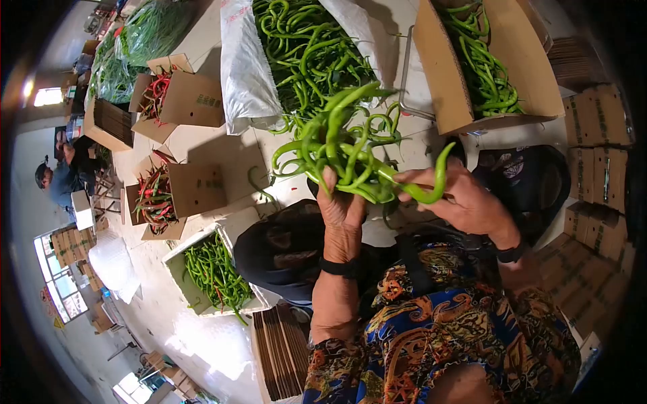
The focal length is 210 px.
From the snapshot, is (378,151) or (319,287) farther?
(378,151)

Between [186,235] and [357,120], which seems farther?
[186,235]

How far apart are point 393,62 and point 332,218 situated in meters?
0.641

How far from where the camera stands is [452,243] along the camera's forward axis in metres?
0.382

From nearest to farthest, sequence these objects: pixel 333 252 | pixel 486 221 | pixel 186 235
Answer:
pixel 486 221 → pixel 333 252 → pixel 186 235

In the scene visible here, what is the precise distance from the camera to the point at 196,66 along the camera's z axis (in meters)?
0.761

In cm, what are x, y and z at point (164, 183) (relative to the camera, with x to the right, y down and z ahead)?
(-56.1, -4.4, 55.4)

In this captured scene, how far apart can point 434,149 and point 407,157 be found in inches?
3.89

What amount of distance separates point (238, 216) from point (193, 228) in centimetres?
45.6

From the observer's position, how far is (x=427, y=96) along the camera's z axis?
0.520m

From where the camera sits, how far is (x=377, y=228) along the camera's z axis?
67.8cm

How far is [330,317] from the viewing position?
314 millimetres

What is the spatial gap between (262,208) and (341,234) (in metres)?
0.565

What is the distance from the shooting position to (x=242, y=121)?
635 mm

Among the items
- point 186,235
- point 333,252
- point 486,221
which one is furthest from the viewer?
point 186,235

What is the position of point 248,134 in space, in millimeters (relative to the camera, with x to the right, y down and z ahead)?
(-313, -248, 772)

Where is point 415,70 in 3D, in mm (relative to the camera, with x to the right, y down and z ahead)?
(276, -385, 510)

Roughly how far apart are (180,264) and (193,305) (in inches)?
8.55

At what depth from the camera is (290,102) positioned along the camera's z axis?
0.695 meters

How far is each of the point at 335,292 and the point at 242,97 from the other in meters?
0.553

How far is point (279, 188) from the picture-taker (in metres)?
0.796

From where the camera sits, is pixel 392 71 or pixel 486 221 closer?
pixel 486 221

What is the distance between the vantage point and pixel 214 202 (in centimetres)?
76.4
